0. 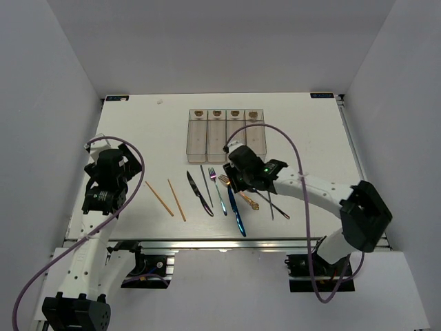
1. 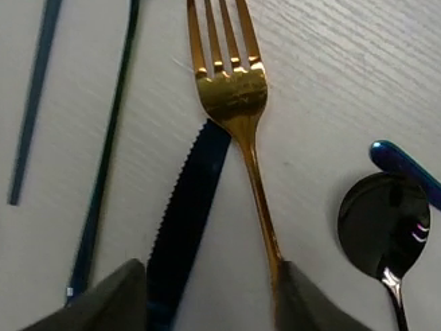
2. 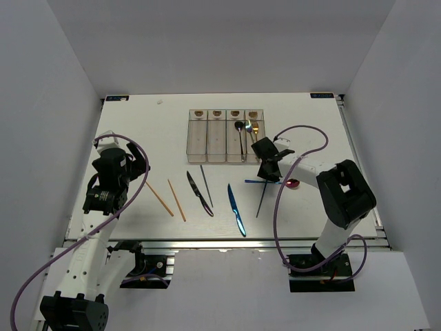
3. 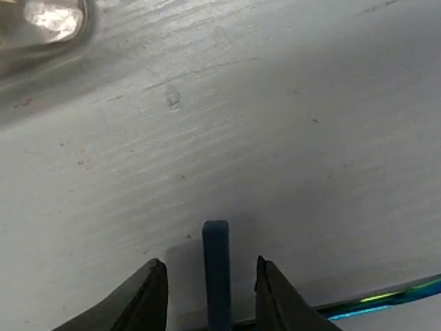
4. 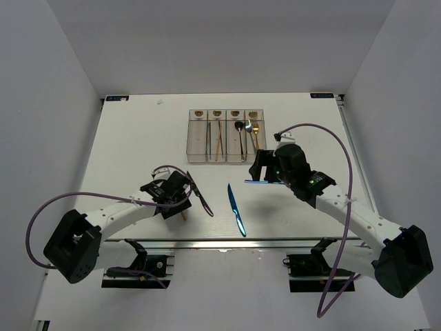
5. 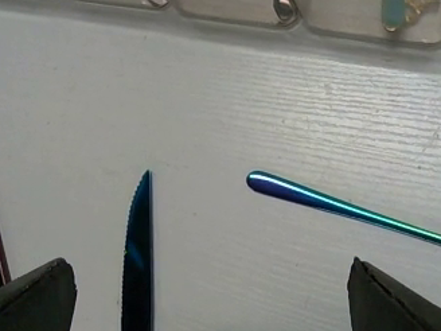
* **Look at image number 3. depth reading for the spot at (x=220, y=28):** 13.7 cm
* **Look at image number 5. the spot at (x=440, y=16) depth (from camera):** 26.5 cm
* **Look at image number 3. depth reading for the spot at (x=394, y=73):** 13.7 cm
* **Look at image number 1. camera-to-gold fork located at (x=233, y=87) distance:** 21.8 cm
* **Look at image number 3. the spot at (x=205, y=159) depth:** 14.5 cm
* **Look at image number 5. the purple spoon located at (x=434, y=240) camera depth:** 25.4 cm
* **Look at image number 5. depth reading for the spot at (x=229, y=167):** 29.6 cm
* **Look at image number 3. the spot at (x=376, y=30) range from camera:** 13.5 cm
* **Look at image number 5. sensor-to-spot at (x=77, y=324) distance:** 31.8 cm
